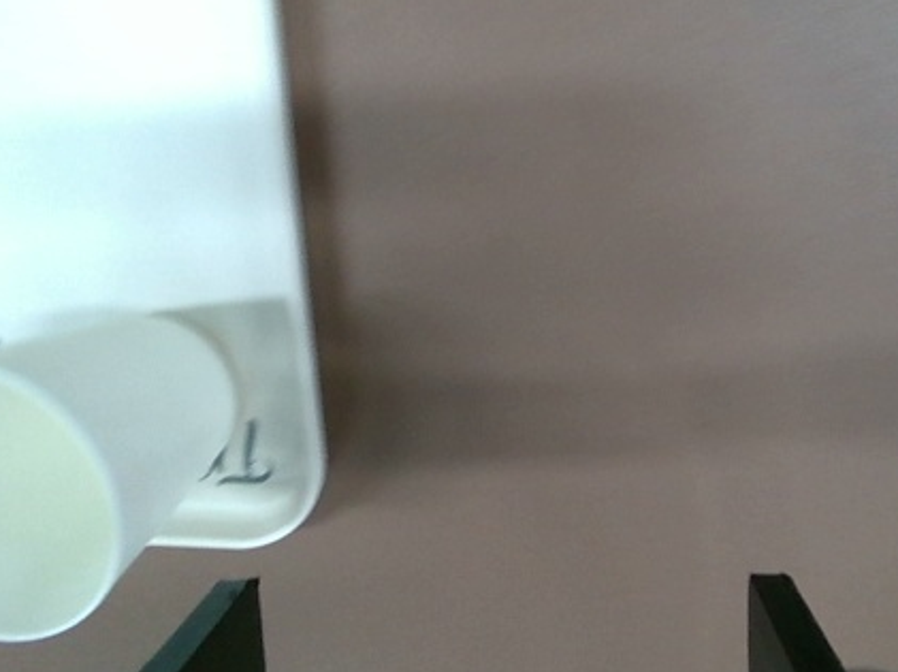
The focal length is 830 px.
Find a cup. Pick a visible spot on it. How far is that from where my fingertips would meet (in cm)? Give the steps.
Where the fingertips would meet: pixel (505, 589), depth ≈ 16.4 cm
Cup: pixel (30, 461), depth ≈ 24.6 cm
Ahead = object depth - fingertip depth = 24.6 - 16.4 = 8.2 cm
Right of the fingertips ≈ -14.8 cm
Down from the fingertips ≈ -0.8 cm
Total distance = √(ahead² + right² + down²) = √(8.2² + (-14.8)² + (-0.8)²) = 16.9 cm
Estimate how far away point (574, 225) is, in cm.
25.9
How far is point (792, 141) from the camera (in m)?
0.246
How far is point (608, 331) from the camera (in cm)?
26.7
